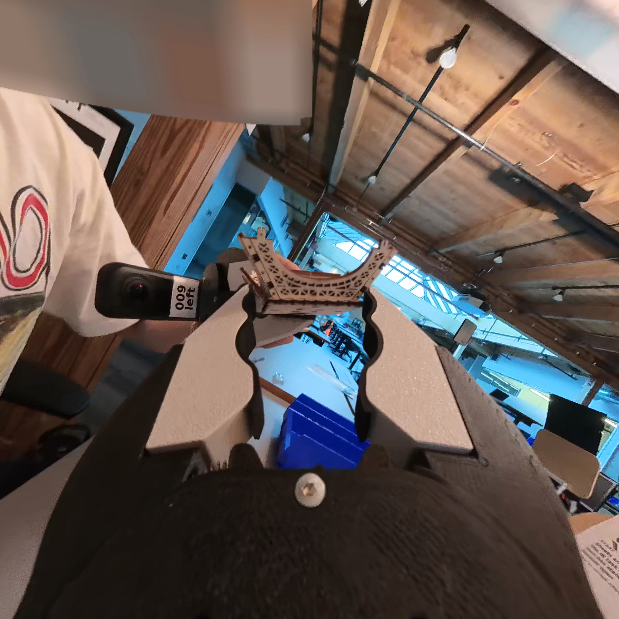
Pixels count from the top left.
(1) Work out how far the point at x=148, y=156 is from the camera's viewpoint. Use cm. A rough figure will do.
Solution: 77
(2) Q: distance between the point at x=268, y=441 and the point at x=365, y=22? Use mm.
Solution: 3418
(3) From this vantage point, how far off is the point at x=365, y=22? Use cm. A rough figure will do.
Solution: 233
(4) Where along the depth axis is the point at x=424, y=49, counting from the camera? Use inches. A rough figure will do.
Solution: 90
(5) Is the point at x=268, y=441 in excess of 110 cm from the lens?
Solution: No.
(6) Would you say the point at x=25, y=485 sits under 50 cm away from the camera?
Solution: Yes.
